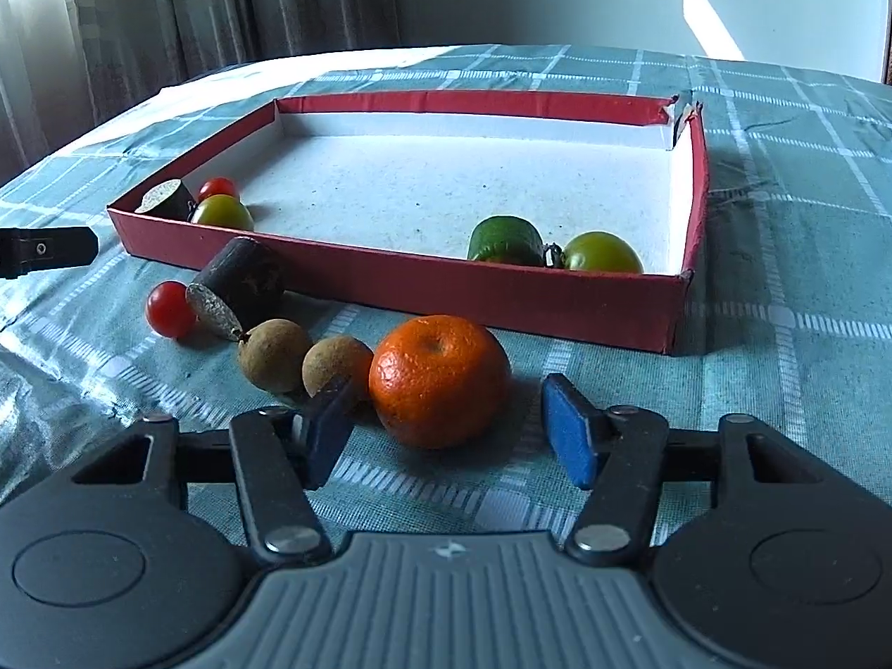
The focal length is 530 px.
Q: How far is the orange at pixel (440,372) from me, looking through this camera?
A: 14.6cm.
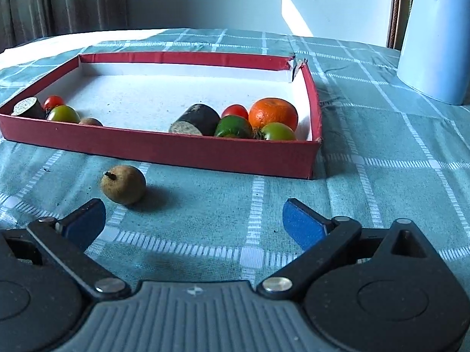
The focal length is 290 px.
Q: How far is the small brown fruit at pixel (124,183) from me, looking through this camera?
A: 17.9cm.
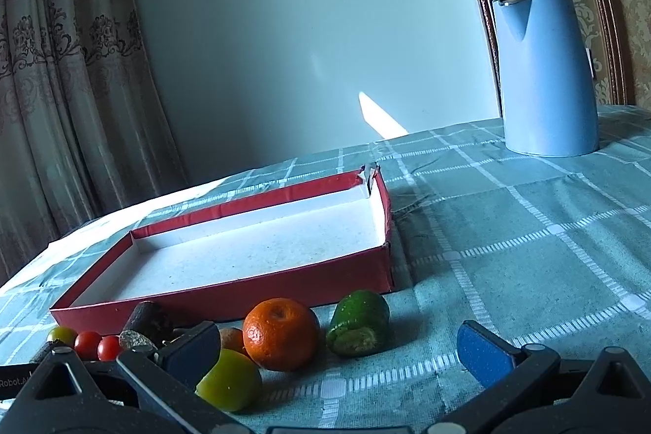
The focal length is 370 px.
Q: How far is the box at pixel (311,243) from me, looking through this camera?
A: 33.8cm.
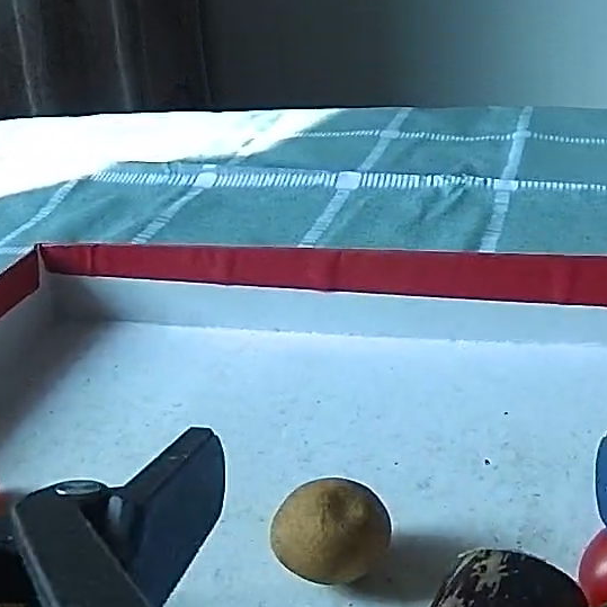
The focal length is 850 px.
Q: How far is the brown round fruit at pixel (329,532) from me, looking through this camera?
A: 19.7cm.
